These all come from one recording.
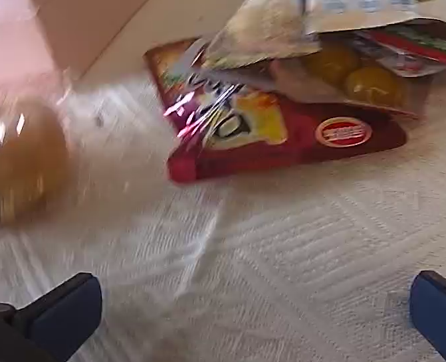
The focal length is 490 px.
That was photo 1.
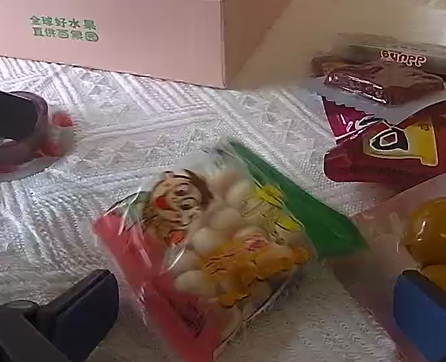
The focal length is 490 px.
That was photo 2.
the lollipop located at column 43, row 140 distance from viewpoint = 0.214 m
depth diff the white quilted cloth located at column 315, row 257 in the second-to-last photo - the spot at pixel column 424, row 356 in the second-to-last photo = 0.030 m
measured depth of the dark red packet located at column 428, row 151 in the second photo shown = 0.189 m
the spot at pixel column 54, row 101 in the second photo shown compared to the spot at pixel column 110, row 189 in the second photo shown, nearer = the spot at pixel column 110, row 189 in the second photo shown
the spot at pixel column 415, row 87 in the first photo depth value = 0.208 m
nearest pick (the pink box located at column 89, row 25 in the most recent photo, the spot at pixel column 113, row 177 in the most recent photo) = the spot at pixel column 113, row 177 in the most recent photo
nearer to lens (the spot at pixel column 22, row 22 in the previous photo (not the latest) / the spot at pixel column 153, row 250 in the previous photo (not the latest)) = the spot at pixel column 153, row 250 in the previous photo (not the latest)
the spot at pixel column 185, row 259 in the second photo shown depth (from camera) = 0.150 m
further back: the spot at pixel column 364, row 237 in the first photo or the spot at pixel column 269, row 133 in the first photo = the spot at pixel column 269, row 133 in the first photo
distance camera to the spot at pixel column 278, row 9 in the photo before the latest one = 0.198 m
